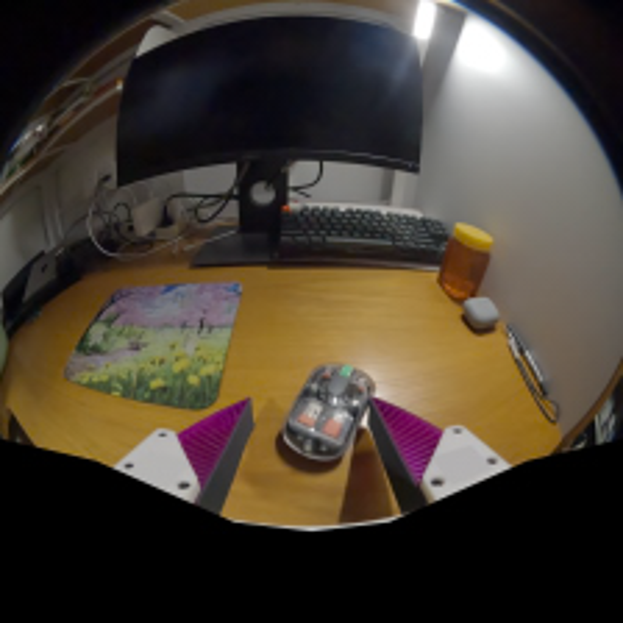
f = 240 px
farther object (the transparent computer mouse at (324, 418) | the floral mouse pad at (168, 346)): the floral mouse pad
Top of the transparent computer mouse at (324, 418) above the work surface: 51 mm
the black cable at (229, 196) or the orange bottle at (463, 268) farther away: the black cable
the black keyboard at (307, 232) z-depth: 399 mm
